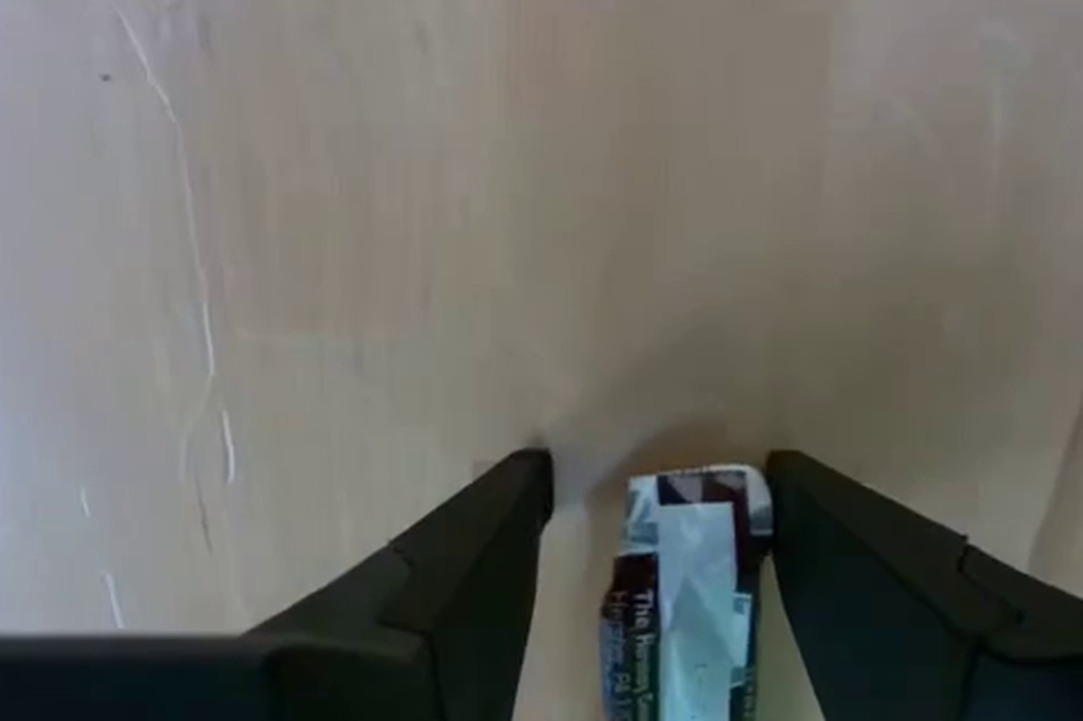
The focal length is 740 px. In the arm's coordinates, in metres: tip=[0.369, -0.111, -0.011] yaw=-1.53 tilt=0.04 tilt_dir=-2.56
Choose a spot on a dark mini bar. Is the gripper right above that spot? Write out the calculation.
Dark mini bar: at (688, 600)
Going straight down, the gripper lands at: (655, 483)
Error right in the picture ≈ 0.003 m
Error up in the picture ≈ -0.004 m
Picture right, in the arm's axes = (cos(yaw), sin(yaw)) = (cos(-1.53), sin(-1.53)) = (0.041, -0.999)
Picture up, in the arm's axes = (-sin(yaw), cos(yaw)) = (0.999, 0.041)
Move = error right × picture right + error up × picture up = 0.003 × (0.041, -0.999) + (-0.004) × (0.999, 0.041) = (-0.004, -0.003) m
Goal = tip + move = (0.369, -0.111) + (-0.004, -0.003) = (0.365, -0.114) m
Length of the move = √((-0.004)² + (-0.003)²) = 0.005 m
Lined up (within 0.02 m)? 0.005 < 0.02, so yes
